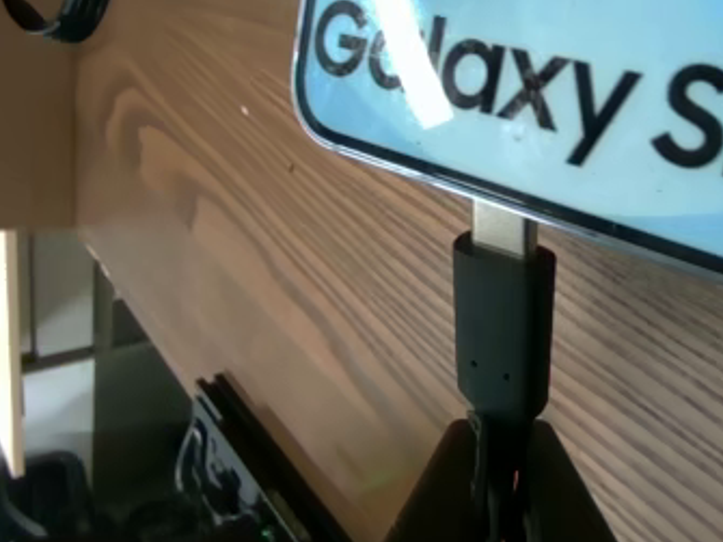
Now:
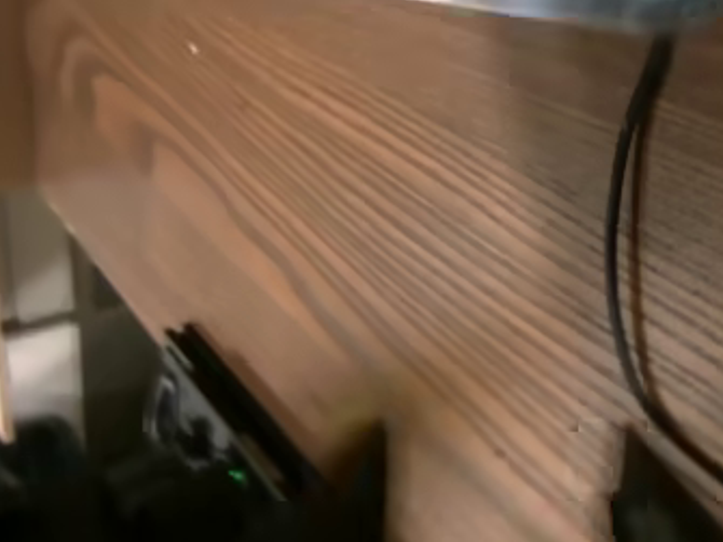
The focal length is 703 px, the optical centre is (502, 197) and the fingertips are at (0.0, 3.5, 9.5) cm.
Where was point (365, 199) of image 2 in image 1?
[409, 266]
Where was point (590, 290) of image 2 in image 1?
[633, 369]
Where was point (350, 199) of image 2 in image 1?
[394, 265]
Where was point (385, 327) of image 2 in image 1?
[422, 392]
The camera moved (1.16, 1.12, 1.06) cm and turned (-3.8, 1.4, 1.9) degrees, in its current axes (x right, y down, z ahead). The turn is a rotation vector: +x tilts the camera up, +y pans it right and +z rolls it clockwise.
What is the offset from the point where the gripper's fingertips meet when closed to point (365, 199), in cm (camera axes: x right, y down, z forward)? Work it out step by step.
In image 1: (409, 266)
Lens distortion: small
With the camera's turn undone = (409, 266) rotated by (3.8, -1.4, -1.9) degrees = (393, 223)
Shift in x = 393 - 365 = 28 px
Pixels from centre = 393 - 502 = -109 px
Depth = (focal length · move right - pixels from centre · move ahead) / shift = (703 · 1.16 - (-109) · 1.06) / 28 = (815.48 - (-115.54)) / 28 = 931.02 / 28 = 33.3 cm
Right of the camera = (x - centre x) · depth / focal length = (365 - 502) · 33.3 / 703 = -6.5 cm
Down from the camera = (y - centre y) · depth / focal length = (199 - 197) · 33.3 / 703 = 0.1 cm
Offset = (right, down, depth) - fingertips = (-6.5, 0.1, 33.3) - (0.0, 3.5, 9.5) = (-6.5, -3.4, 23.8) cm
Between the fingers? no
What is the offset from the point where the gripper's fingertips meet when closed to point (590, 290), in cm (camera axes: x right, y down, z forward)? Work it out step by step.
In image 1: (633, 369)
Lens distortion: small
With the camera's turn undone = (633, 369) rotated by (3.8, -1.4, -1.9) degrees = (618, 316)
Shift in x = 618 - 590 = 28 px
Pixels from centre = 618 - 502 = 116 px
Depth = (focal length · move right - pixels from centre · move ahead) / shift = (703 · 1.16 - 116 · 1.06) / 28 = (815.48 - 122.96) / 28 = 692.52 / 28 = 24.7 cm
Right of the camera = (x - centre x) · depth / focal length = (590 - 502) · 24.7 / 703 = 3.1 cm
Down from the camera = (y - centre y) · depth / focal length = (290 - 197) · 24.7 / 703 = 3.3 cm
Offset = (right, down, depth) - fingertips = (3.1, 3.3, 24.7) - (0.0, 3.5, 9.5) = (3.1, -0.2, 15.2) cm
Between the fingers? no
